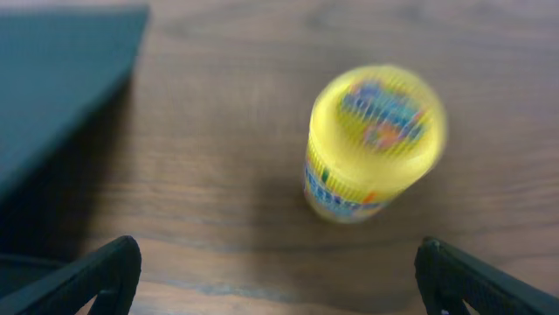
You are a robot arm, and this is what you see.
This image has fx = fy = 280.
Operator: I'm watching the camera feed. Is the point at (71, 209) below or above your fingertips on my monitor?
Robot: Above
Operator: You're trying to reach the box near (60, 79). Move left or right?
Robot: Left
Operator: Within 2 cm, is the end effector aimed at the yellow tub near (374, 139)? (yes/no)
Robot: No
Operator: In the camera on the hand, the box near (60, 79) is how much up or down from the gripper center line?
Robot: Up: 3.3 cm
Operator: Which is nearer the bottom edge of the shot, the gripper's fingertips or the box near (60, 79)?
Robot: The gripper's fingertips
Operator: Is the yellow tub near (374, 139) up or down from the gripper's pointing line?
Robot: Up
